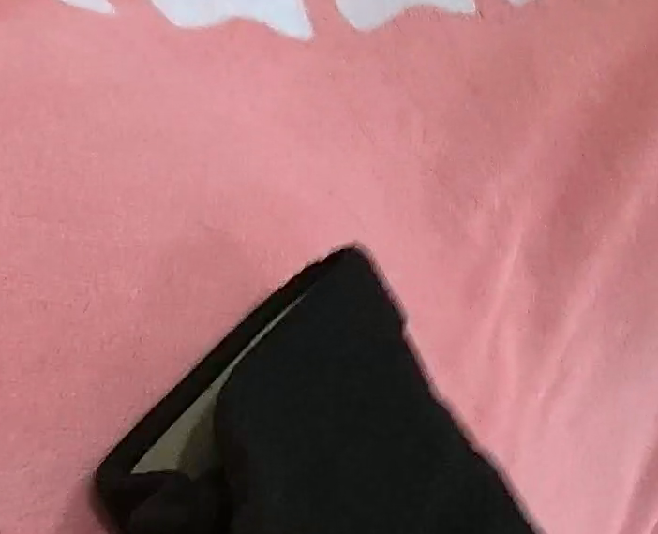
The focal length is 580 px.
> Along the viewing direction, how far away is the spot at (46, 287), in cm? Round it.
14 cm
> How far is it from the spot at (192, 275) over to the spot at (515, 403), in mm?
246 mm
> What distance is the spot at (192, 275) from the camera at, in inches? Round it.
7 in
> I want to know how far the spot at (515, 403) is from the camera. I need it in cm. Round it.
35 cm
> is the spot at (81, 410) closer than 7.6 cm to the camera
no
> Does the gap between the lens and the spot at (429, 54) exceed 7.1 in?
yes
